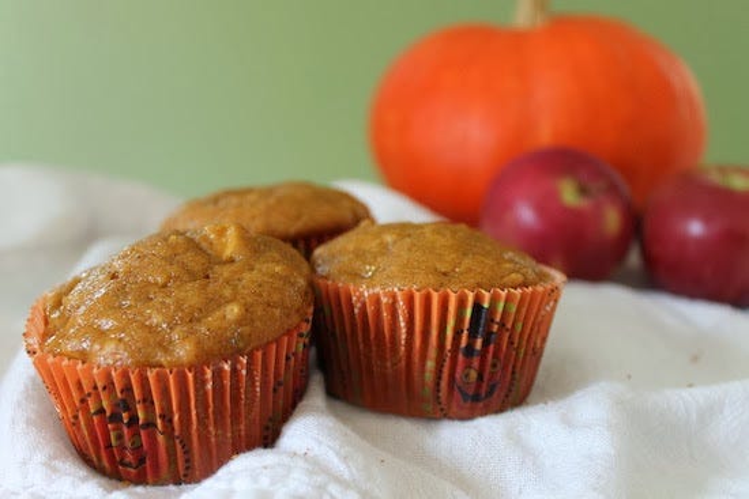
Q1. How wide is the red apple located at (563, 211) from the gripper's point of view, in inches?
A1. 2.3

Q2. the muffin located at (177, 352), width
Measure in inches.
A2. 2.9

Q3. how far away is the pleated paper liner located at (172, 405) from the muffin located at (177, 352)
Measure in inches.
A3. 0.6

